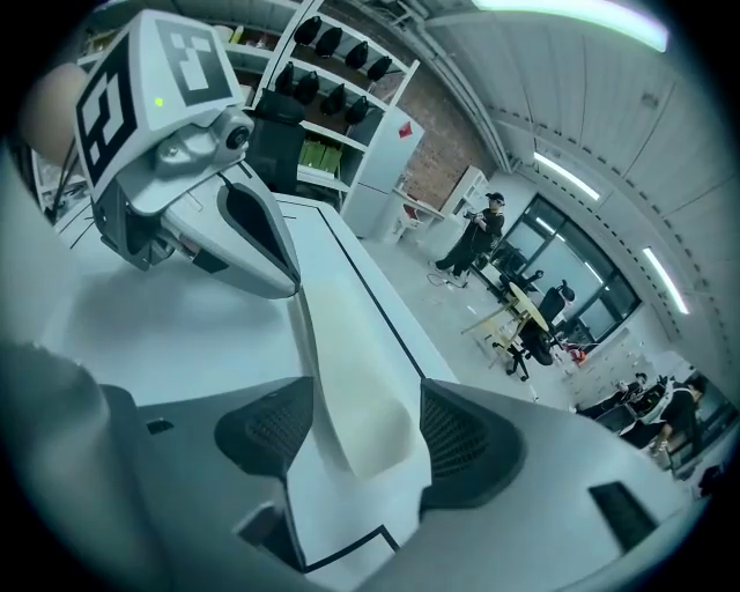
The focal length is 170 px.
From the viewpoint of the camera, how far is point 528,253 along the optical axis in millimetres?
3300

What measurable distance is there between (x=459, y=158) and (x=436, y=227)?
1.481 metres

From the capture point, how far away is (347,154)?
1578 millimetres

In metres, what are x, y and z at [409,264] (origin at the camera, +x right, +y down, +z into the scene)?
(0.597, -0.431, 2.455)

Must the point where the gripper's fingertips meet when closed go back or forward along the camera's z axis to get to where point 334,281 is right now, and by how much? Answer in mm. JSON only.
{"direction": "forward", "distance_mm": 109}

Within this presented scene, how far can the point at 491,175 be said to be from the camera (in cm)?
341.1

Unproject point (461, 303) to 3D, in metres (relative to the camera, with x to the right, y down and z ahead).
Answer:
(1.350, 0.135, 2.347)

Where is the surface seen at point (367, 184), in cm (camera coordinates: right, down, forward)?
(-1.3, -117.4, 169.1)

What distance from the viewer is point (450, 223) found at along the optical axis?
10.046 ft

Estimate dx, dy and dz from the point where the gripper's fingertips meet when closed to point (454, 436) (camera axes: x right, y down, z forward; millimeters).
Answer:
(40, 2, -55)

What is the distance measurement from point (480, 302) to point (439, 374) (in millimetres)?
3179

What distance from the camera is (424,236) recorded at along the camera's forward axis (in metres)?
3.173

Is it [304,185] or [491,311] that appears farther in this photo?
[491,311]

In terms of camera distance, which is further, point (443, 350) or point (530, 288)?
point (530, 288)

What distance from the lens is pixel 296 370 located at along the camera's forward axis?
0.409 ft

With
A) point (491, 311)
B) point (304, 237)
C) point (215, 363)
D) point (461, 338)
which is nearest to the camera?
point (215, 363)

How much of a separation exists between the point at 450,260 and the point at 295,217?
9.499 feet

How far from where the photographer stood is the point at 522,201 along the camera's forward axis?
311.1cm

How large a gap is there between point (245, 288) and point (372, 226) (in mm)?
2292

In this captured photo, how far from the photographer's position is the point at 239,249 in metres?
0.088

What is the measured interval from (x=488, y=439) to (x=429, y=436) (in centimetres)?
3.6

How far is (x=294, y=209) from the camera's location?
1.035ft

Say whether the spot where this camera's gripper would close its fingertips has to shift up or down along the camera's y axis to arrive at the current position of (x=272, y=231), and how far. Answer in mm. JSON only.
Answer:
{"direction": "up", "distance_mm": 101}

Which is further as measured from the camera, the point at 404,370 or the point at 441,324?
the point at 441,324

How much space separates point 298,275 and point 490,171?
5.377 m

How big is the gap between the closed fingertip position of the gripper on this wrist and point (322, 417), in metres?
0.044

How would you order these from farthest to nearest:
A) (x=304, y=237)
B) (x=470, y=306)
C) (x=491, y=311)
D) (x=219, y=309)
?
(x=491, y=311), (x=470, y=306), (x=304, y=237), (x=219, y=309)
